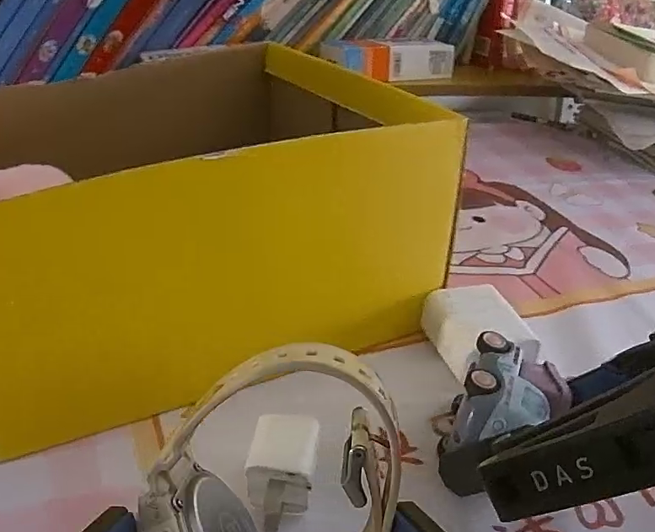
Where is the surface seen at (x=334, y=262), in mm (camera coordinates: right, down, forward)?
(3, -2, 279)

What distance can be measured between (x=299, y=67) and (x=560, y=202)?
248mm

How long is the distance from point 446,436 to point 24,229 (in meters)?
0.19

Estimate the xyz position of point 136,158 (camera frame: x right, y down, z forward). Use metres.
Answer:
(-0.131, -0.077, 0.422)

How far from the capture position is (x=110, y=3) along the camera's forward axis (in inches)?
22.59

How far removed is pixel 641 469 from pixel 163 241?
179mm

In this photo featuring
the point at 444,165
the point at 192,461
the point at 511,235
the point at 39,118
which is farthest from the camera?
the point at 511,235

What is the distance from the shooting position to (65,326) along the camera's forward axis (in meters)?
0.23

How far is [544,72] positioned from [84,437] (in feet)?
1.88

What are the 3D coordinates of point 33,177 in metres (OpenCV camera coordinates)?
(-0.162, -0.054, 0.323)

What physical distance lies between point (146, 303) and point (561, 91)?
25.29 inches

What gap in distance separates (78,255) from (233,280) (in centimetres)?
6.6

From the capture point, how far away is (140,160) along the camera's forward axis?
42.2 cm

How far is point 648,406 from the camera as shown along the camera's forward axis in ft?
0.44

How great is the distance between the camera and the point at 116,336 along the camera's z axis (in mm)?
241

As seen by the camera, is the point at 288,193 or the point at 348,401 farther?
the point at 288,193

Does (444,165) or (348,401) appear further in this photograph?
(444,165)

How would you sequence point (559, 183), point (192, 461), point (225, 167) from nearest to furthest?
point (192, 461) → point (225, 167) → point (559, 183)

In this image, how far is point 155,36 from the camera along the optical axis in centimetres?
60.7

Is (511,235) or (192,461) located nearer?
(192,461)

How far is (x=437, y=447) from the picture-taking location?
0.862 feet

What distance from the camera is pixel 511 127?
0.68 meters

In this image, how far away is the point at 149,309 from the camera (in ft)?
0.80
